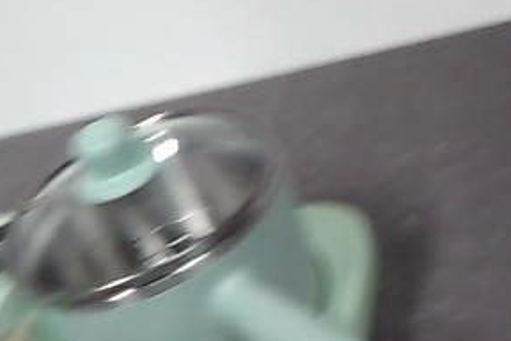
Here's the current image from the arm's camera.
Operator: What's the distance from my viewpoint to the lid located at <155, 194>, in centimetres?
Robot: about 41.7cm
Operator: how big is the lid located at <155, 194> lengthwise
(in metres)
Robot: about 0.145m
